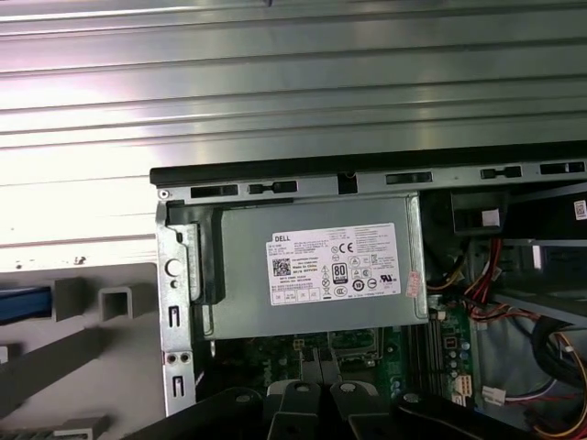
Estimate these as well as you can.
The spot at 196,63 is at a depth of 38.3 cm.
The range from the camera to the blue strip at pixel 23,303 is 29.6 cm.
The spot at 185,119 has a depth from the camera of 38.1 cm.
